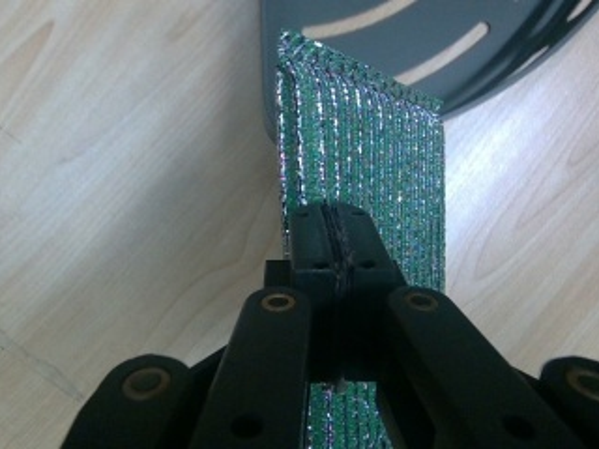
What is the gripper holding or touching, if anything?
A green sparkly scouring sponge
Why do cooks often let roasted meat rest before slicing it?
Resting helps the meat keep more of its juices when it is cut.
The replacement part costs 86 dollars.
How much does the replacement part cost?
86 dollars
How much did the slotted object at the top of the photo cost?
The photo doesn't show what it cost, so I can't tell.
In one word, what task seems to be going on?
Grasping
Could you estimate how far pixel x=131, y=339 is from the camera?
9.0 in
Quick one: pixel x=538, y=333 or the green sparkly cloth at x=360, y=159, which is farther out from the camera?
pixel x=538, y=333
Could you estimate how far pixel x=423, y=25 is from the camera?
9.2 in
